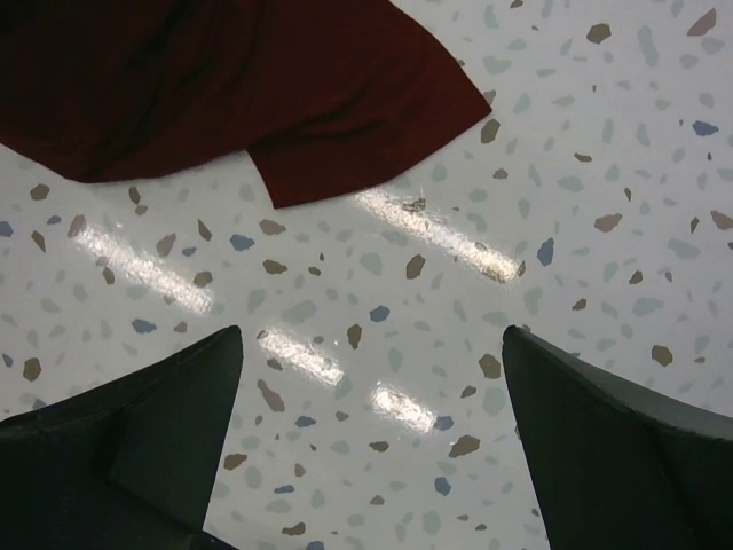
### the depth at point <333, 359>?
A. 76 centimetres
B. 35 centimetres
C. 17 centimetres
B.

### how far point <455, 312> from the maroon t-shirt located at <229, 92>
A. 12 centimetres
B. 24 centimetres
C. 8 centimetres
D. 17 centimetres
B.

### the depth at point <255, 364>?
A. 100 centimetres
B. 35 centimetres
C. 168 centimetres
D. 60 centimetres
B.

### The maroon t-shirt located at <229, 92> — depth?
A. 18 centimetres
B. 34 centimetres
B.

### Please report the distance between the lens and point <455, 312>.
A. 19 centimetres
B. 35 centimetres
B.

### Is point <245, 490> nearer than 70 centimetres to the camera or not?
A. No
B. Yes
B.

